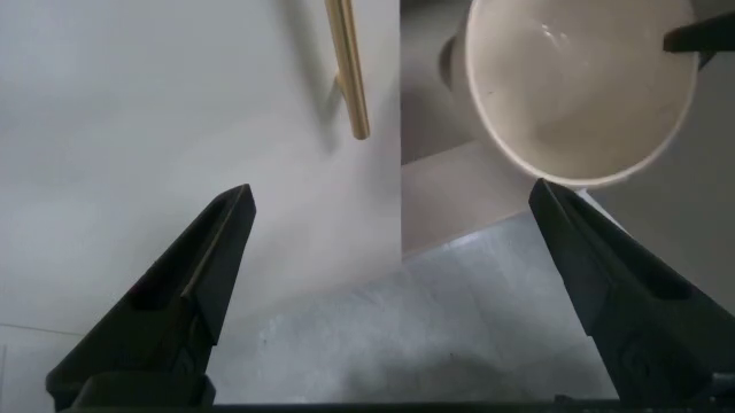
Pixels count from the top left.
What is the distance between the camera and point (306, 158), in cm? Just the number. 29.4
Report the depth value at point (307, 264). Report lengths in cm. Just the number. 49.4
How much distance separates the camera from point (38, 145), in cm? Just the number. 19.6
